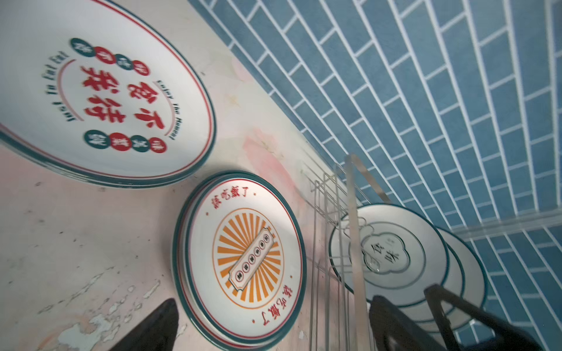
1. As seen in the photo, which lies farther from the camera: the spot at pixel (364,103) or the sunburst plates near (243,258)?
The spot at pixel (364,103).
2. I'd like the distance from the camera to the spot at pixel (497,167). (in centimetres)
50.3 centimetres.
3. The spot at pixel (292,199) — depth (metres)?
0.378 metres.
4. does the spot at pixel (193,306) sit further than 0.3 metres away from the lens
No.
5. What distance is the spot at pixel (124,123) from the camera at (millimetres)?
199 millimetres.
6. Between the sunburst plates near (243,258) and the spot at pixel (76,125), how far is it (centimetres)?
19.9 centimetres.
